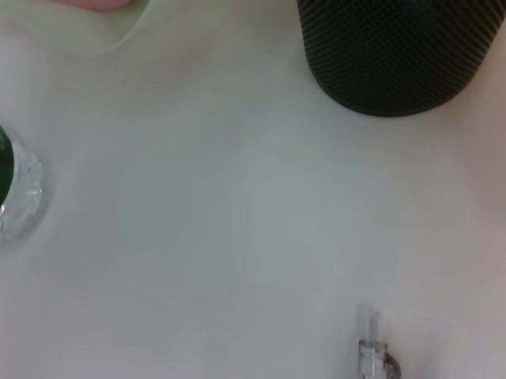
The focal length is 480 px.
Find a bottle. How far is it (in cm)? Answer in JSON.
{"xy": [12, 185], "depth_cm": 20.4}
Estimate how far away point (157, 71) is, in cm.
24.3
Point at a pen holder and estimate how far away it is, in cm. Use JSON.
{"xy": [395, 55], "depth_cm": 16.7}
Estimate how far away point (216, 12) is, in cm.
24.5
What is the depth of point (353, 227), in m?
0.202
